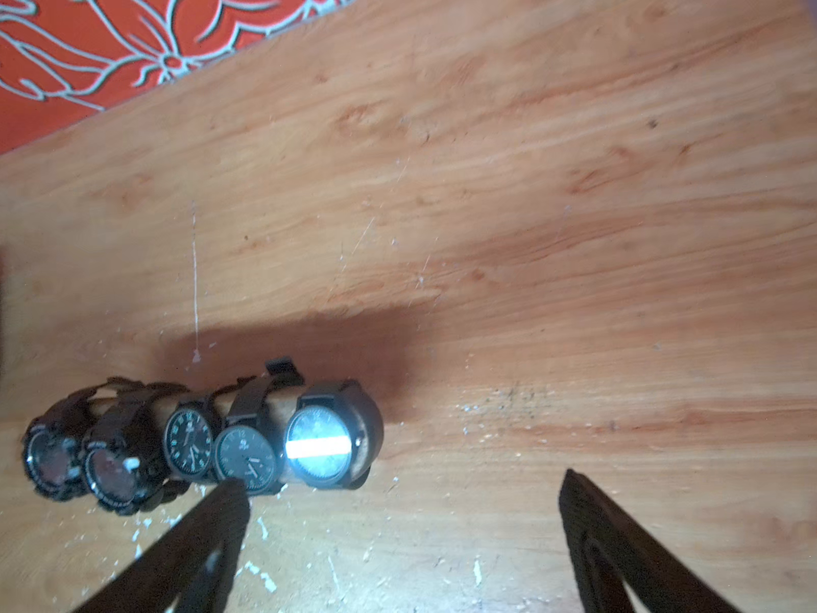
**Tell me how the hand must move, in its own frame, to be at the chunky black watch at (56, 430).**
You'd move 23.6 cm left, 8.9 cm down and 10.4 cm forward.

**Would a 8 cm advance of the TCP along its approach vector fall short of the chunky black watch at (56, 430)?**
Yes

